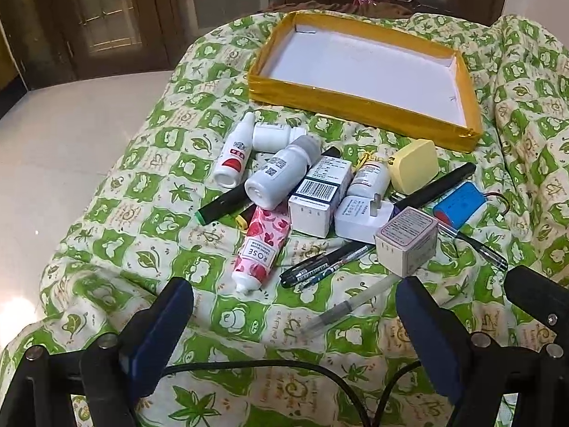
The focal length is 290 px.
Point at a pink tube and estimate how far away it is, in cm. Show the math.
Location: (270, 226)
Opposite edges: (244, 241), (277, 254)
Size in the image = √((277 - 244)² + (254 - 241)²) = 35 px
Real size ≈ 2.9 cm
Distance = focal length · real size / size in the image = 290 · 2.9 / 35 = 24.0 cm
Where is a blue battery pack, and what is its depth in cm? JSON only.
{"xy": [456, 209], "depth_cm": 26.9}
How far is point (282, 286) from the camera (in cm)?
23.4
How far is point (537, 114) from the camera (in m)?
0.261
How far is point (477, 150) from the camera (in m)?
0.335
